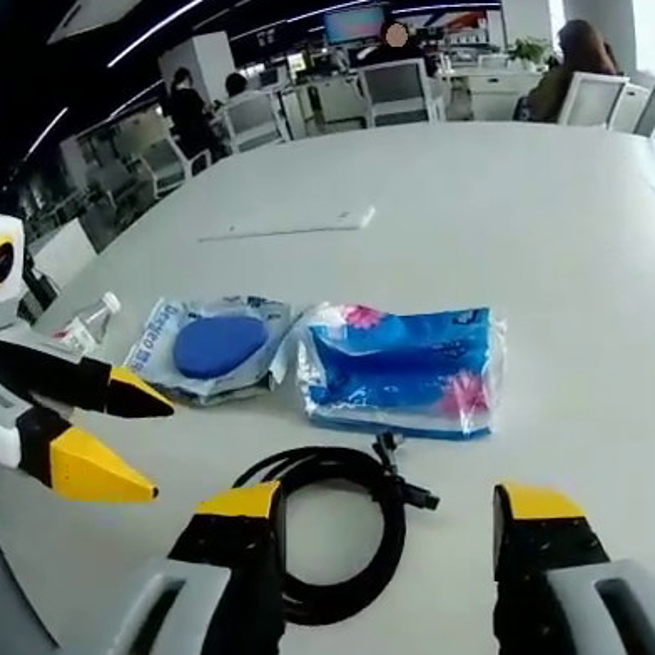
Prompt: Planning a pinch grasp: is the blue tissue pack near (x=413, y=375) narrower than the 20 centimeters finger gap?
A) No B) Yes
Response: B

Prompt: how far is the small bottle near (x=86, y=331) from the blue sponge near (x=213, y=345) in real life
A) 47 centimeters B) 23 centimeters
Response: B

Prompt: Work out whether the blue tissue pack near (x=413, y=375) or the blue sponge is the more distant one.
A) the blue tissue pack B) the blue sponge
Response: B

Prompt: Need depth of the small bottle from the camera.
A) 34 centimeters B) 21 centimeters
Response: A

